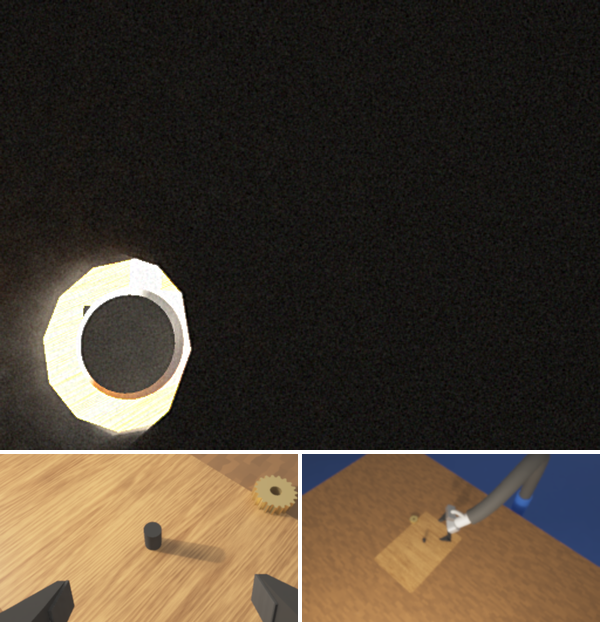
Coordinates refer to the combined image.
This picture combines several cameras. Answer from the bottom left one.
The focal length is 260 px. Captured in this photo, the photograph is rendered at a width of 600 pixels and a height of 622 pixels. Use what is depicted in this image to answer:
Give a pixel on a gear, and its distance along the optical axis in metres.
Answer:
[271,500], 0.265 metres

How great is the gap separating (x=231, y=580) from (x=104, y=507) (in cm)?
15.4

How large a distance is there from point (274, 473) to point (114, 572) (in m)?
0.222

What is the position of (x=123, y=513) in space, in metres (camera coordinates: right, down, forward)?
(-0.028, -0.026, 0.279)

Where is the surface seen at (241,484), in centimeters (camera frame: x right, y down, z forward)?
(10.8, -6.3, 29.5)

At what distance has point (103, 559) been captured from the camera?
25.2 centimetres

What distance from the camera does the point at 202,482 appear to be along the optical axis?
298mm

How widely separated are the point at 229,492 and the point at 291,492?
0.065m

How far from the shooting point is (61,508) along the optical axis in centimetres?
28.5

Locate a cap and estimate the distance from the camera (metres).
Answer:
[152, 535], 0.233 metres

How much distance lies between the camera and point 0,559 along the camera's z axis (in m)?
0.256

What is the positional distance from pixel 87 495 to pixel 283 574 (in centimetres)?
22.1

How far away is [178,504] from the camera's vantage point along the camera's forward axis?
0.283 metres

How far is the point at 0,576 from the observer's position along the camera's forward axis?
24.7cm

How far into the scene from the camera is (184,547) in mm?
255

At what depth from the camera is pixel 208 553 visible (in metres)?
0.251
